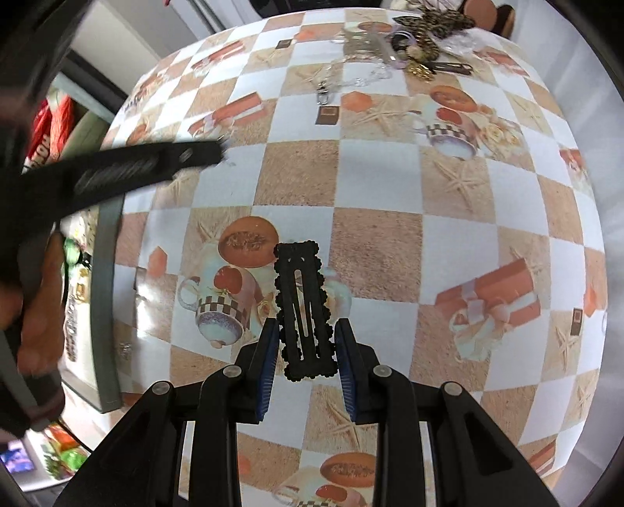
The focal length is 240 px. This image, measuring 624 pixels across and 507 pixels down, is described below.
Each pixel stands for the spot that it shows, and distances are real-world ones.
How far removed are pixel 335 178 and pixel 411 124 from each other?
90 mm

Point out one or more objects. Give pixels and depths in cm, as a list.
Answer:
- black scalloped hair clip (298,273): 13.2 cm

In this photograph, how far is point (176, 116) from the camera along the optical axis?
0.241 metres

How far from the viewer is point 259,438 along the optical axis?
157 millimetres

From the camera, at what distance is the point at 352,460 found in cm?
13.9

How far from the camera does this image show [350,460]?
0.457 feet

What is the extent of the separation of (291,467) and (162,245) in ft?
0.769

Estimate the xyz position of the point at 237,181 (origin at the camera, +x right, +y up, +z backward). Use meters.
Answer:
(-0.060, 0.075, -0.196)

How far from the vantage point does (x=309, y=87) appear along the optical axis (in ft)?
0.650

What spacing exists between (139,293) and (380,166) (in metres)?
0.256

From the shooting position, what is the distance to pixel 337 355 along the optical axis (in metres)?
0.105

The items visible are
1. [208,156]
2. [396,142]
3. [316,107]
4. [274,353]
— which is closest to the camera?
[274,353]

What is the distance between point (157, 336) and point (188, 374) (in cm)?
5.0

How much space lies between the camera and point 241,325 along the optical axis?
0.572 feet

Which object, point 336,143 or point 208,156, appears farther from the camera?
point 336,143

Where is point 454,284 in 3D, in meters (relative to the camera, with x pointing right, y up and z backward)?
(0.104, -0.013, -0.145)

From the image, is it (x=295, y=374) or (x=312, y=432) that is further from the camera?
(x=312, y=432)

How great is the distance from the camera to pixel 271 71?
0.706 ft
